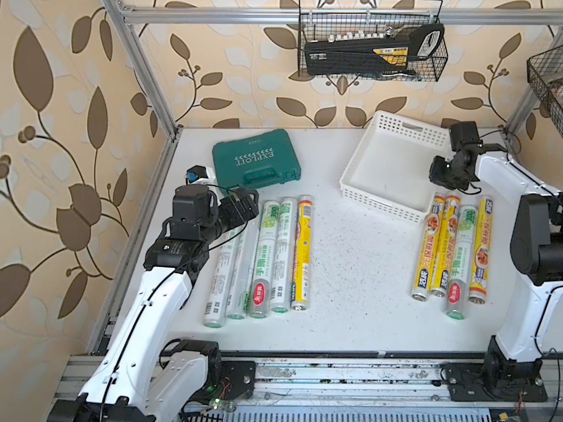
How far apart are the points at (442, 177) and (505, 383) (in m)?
0.449
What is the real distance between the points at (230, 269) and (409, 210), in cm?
48.4
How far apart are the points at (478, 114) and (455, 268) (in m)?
0.580
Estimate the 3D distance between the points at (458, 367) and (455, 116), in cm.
78.1
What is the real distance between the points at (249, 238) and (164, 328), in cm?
45.5
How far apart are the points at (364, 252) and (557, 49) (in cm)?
68.0
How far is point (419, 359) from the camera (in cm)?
78.4
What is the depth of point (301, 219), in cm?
96.9
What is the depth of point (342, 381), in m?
0.766
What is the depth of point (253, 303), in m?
0.822
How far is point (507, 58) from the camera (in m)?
1.044
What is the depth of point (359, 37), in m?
0.833
